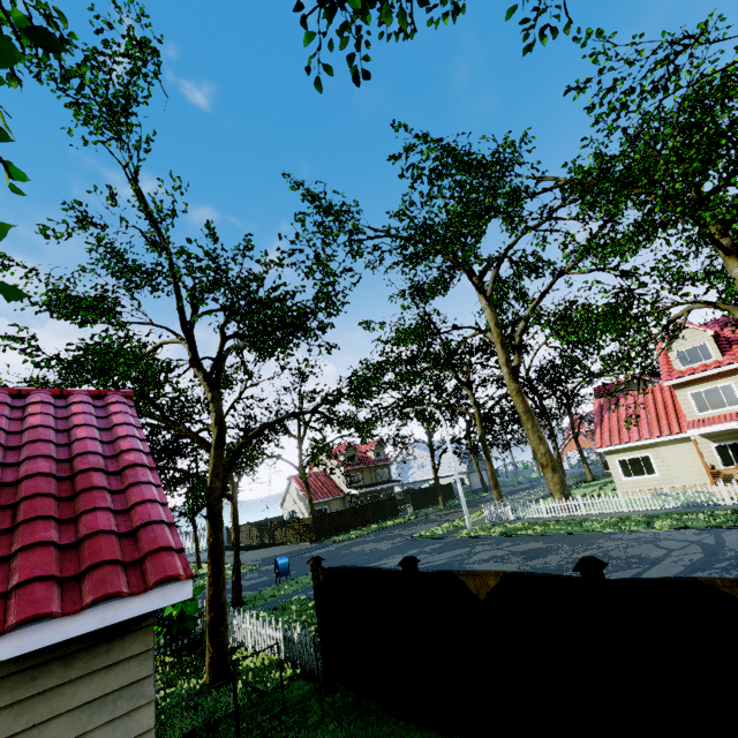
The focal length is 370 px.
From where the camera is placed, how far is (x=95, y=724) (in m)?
3.77

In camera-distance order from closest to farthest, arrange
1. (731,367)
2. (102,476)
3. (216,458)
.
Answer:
(102,476), (216,458), (731,367)

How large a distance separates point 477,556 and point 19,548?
17.6 metres

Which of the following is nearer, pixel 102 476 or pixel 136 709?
pixel 136 709

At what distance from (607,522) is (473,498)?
28106 millimetres

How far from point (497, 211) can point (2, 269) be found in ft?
83.3

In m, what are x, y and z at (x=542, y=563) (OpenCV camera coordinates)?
(6.77, 7.58, 14.39)

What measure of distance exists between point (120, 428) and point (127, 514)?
207cm

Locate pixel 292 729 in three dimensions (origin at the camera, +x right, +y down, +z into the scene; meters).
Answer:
(-1.38, 6.49, 6.64)

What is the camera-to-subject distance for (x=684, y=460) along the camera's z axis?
2175 cm

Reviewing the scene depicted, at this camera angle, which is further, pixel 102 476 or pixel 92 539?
pixel 102 476

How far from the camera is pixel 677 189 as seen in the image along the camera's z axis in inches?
312

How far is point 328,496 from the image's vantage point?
4328 centimetres

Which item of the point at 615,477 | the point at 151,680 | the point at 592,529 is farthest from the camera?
the point at 615,477

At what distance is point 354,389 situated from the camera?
15.0 metres

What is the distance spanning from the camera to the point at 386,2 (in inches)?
78.4

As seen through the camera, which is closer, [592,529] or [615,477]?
[592,529]

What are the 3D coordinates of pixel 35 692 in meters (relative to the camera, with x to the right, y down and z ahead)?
(-3.24, 3.14, 3.58)

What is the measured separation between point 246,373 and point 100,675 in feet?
48.0

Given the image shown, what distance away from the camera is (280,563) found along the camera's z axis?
64.0ft

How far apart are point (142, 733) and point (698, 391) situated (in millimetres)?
27096

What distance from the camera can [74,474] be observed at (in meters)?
5.13

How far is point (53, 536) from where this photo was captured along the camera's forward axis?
13.6ft
